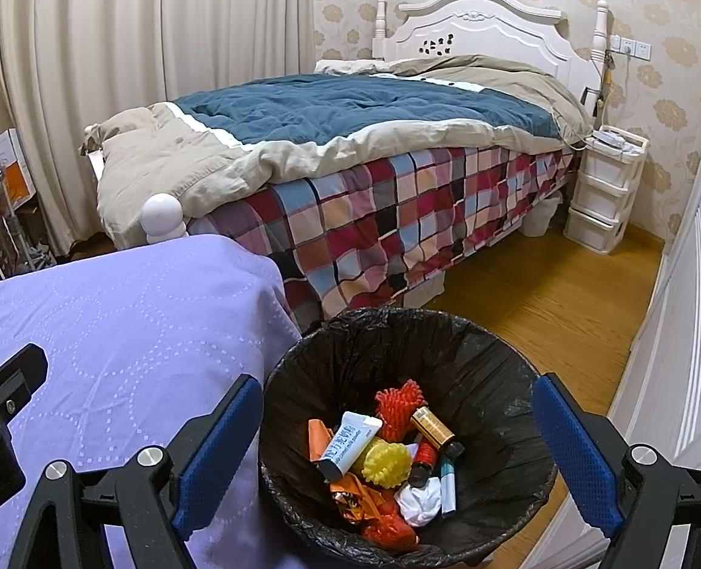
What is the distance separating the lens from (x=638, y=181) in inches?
54.57

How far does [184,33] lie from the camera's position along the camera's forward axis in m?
1.563

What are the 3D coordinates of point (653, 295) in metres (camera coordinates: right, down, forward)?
(1.278, 0.054, 1.208)

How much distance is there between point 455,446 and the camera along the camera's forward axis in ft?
1.129

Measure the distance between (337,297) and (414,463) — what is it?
443 millimetres

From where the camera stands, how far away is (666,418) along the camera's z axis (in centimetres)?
31.6

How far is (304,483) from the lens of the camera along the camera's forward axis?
30.3cm

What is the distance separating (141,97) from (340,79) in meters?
1.095

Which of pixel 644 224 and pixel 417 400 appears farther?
pixel 644 224

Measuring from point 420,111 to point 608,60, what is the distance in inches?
54.33

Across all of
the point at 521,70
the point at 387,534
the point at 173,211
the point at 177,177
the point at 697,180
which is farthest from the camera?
the point at 521,70

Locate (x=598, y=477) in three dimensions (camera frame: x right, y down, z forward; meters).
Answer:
(0.053, 0.043, 0.061)

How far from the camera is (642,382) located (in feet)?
1.902

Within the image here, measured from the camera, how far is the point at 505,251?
1537 millimetres

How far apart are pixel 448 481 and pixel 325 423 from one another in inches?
5.81

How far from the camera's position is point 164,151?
0.667m

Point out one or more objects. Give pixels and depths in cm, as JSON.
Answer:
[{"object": "battery", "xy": [433, 425], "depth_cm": 36.4}, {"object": "purple-covered table", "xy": [144, 325], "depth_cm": 29.6}, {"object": "bed", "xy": [374, 155], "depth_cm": 69.5}, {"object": "white tube", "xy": [351, 437], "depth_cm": 34.4}, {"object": "yellow spiky ball", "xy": [388, 463], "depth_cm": 33.3}, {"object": "black bag", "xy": [496, 361], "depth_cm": 35.8}]

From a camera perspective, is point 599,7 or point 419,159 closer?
point 419,159
